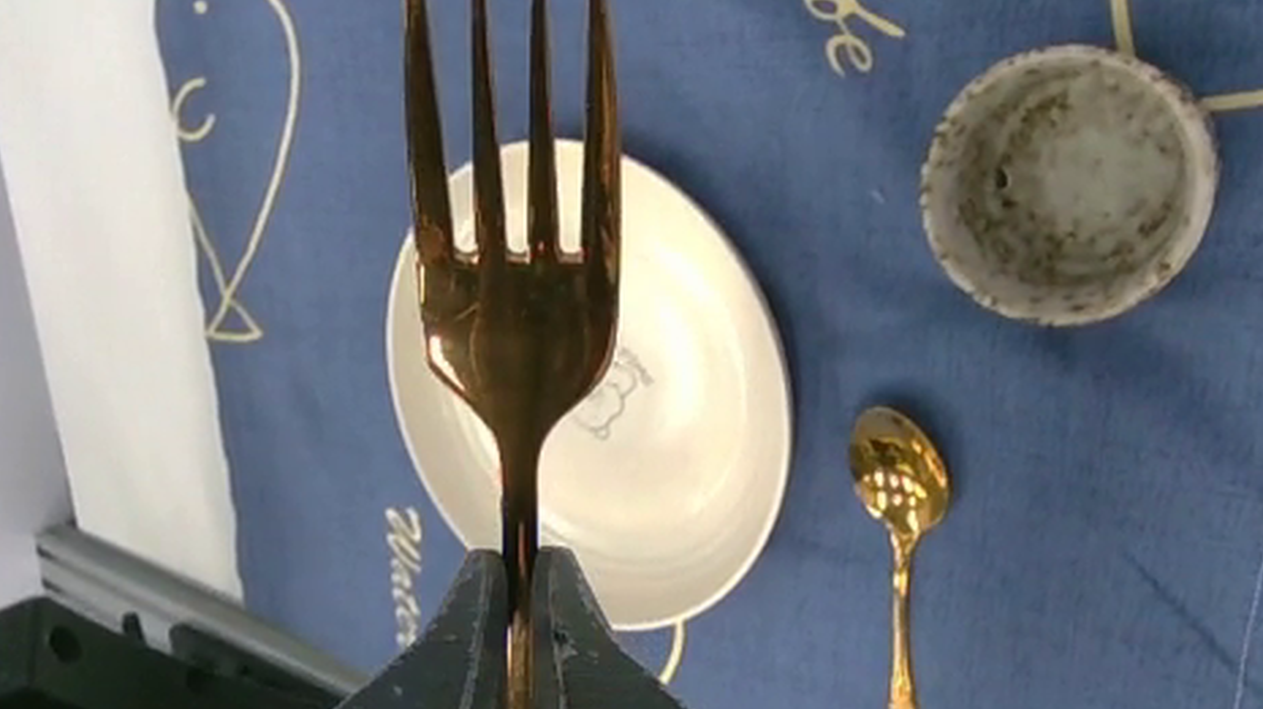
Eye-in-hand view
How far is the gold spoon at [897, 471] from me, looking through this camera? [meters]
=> ~0.352 meters
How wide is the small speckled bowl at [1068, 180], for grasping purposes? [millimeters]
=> ~71 millimeters
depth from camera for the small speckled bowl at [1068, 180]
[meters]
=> ~0.303 meters
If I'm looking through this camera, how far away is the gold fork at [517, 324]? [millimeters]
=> ~127 millimeters
